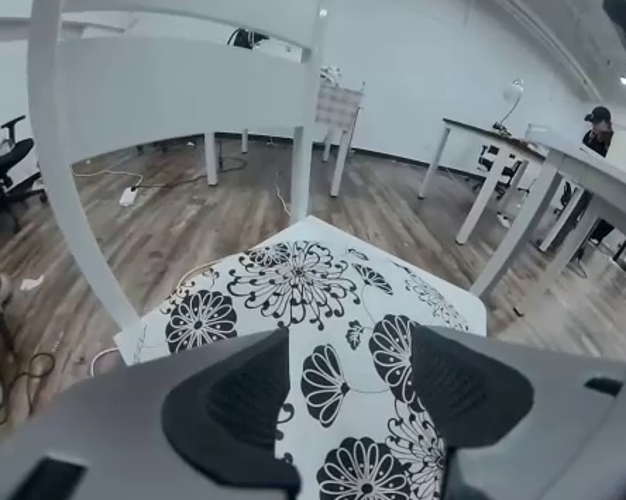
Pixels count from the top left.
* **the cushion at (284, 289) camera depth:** 0.25 meters
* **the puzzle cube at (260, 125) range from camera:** puzzle cube not found
